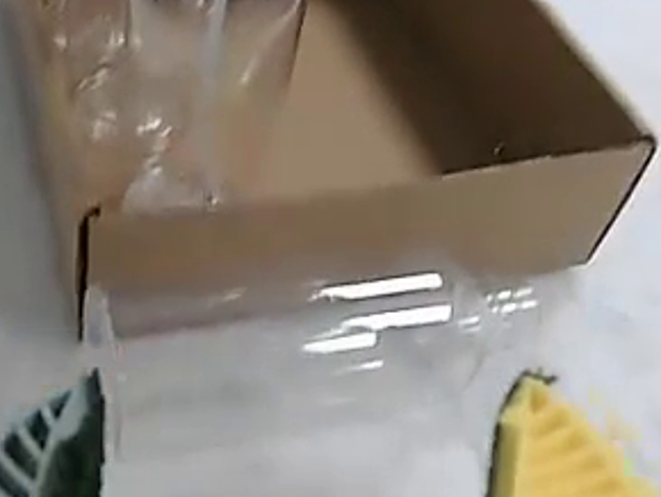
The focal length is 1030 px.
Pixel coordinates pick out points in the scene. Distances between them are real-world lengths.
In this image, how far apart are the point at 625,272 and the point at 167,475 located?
15.2 cm

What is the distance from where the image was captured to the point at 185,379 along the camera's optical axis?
0.26 meters

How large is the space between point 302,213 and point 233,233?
1.8cm

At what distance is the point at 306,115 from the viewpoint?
1.089 ft

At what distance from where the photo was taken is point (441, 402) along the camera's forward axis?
274mm

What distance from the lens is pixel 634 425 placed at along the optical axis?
0.28 m

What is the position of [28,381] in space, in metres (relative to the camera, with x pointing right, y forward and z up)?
(-0.075, 0.252, -0.034)

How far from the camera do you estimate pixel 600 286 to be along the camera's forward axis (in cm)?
31.3

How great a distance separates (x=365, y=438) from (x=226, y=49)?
10.2 cm

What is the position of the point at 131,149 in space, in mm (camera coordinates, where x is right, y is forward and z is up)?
(-58, 293, 29)

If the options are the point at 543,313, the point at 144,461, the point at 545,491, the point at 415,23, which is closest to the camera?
the point at 545,491

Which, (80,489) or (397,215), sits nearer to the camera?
(80,489)

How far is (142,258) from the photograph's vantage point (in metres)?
0.25

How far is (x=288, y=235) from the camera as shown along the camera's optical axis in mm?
262

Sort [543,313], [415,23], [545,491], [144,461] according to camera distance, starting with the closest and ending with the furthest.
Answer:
[545,491]
[144,461]
[543,313]
[415,23]

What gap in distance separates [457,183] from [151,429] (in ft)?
0.33

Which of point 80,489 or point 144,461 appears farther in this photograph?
point 144,461

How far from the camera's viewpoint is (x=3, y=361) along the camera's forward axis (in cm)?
25.4

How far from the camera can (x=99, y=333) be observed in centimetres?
26.1

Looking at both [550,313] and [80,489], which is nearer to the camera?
[80,489]

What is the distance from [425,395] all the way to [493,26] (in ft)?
0.41

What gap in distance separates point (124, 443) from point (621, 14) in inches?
10.38

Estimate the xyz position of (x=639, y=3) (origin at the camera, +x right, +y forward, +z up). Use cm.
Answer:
(11.8, 41.5, 9.5)
